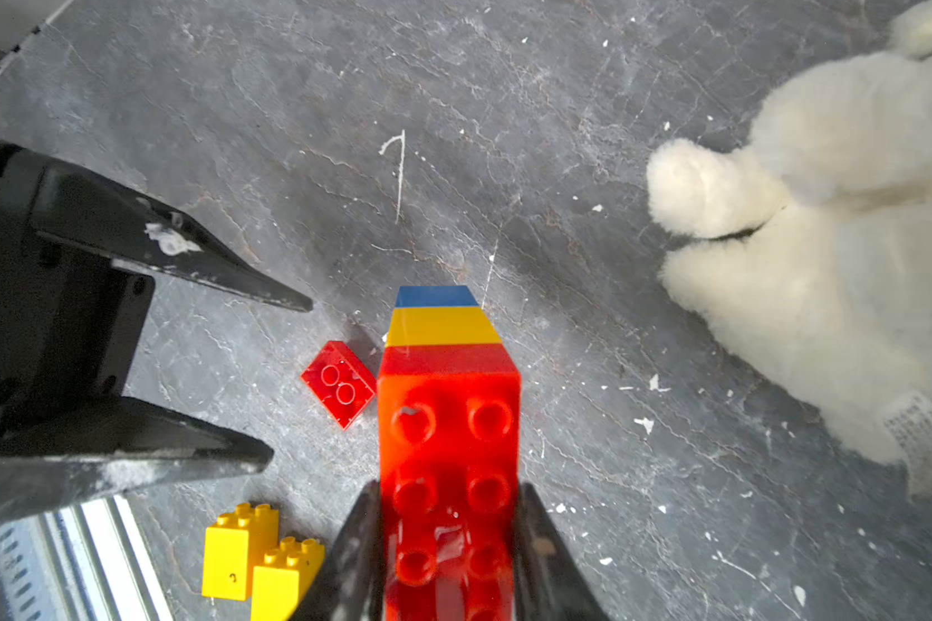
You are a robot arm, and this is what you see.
1. how far r the fingers from the white plush toy seen at (860, 298)
[centimetres]
14.7 centimeters
2. I need the approach-axis distance from the fingertips to the yellow brick seen at (242, 535). [centimetres]
8.5 centimeters
3. Tell me which way, left or right, the TCP should go for the yellow brick seen at (242, 535).
Left
4. camera image wise should i go up or down to be aiming at the yellow brick seen at (242, 535)
Down
